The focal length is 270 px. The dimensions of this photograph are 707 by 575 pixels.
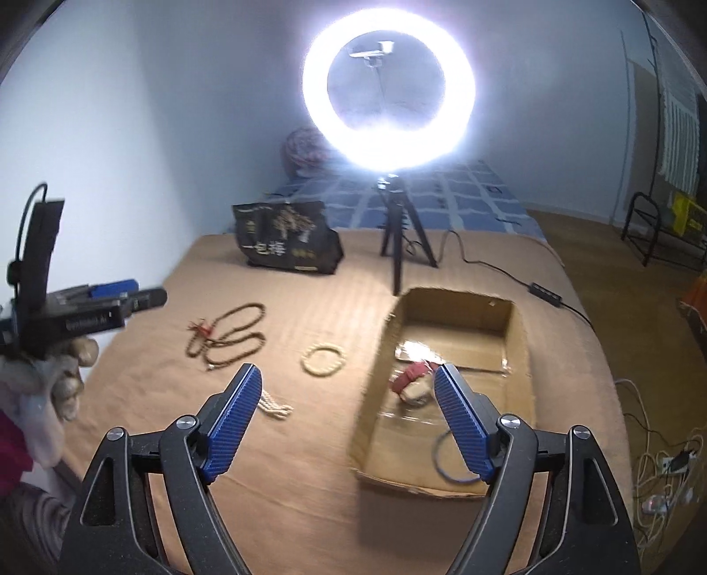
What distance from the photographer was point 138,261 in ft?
1.749

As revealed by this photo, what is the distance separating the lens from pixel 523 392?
0.238m

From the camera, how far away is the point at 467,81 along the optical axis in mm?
247

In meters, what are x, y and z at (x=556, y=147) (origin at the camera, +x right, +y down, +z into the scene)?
(1.290, -0.910, 1.126)

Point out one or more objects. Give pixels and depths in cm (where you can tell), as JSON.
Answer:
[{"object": "tripod", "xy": [397, 247], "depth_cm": 45.3}, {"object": "cardboard box", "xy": [376, 385], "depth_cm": 28.6}, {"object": "red watch", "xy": [410, 380], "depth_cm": 26.9}, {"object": "power strip", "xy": [674, 464]}, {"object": "thin ring bangle", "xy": [446, 460]}]

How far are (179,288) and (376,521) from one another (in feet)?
2.034

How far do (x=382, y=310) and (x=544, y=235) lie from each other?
1351 mm

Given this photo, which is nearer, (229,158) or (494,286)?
(494,286)

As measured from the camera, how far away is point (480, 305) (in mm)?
347

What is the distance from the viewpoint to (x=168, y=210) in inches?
23.87

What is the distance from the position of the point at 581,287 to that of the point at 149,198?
1595mm

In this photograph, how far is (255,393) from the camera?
104 mm

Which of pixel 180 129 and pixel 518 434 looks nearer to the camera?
pixel 518 434

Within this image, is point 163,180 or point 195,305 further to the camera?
point 163,180

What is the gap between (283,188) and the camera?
3.696 feet

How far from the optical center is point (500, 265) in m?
0.495

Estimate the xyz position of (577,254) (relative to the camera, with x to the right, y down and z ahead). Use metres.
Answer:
(1.205, -0.205, 1.041)

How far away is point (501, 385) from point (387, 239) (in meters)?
0.353
